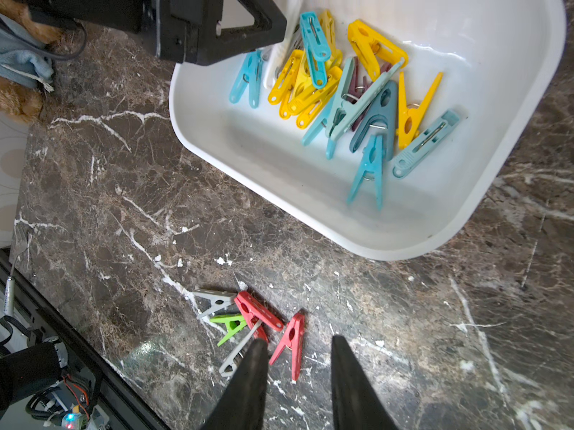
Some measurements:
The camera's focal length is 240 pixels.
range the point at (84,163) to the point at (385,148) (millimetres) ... 445
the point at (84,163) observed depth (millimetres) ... 393
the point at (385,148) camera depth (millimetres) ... 192
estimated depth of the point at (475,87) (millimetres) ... 168
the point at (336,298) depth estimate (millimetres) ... 217
